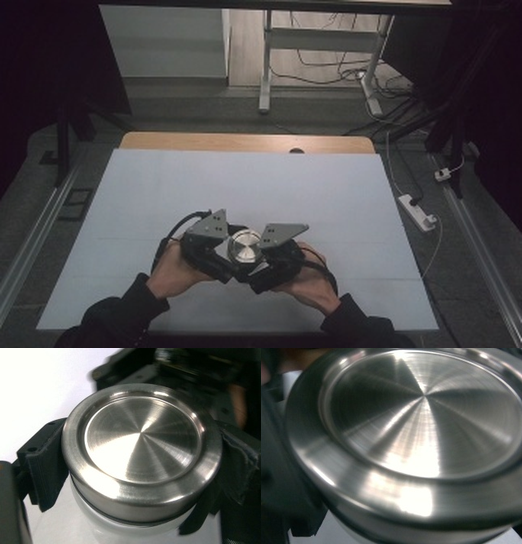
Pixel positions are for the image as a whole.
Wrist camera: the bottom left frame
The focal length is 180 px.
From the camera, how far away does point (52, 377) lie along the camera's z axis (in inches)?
13.85

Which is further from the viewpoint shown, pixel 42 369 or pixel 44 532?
pixel 42 369

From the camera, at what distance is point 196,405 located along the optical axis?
9.3 cm

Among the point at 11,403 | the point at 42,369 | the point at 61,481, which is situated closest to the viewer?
the point at 61,481

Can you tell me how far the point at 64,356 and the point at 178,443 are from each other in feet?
1.374

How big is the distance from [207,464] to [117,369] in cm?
11.1

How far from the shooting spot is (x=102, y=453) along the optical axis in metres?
0.079

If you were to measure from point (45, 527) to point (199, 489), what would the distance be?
187mm

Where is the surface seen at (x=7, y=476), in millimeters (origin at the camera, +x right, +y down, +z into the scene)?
(-44, 11, 62)

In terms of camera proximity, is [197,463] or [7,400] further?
[7,400]

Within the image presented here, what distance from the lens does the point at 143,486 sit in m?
0.069

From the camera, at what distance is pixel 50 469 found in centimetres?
7.6

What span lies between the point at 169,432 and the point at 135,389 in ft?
0.107

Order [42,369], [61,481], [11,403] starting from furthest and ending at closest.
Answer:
1. [42,369]
2. [11,403]
3. [61,481]

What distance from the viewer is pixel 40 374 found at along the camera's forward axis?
0.355 meters

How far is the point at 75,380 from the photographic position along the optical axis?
0.349 m

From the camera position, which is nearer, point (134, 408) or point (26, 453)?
point (26, 453)

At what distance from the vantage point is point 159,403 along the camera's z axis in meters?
0.096

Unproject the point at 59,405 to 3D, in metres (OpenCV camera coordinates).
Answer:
(-0.123, -0.071, 0.305)

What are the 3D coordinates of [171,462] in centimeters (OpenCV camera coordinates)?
(1.8, 0.7, 7.7)

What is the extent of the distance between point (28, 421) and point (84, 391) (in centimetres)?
11.1

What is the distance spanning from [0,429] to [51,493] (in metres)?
0.258

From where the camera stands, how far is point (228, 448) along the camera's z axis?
3.29 inches
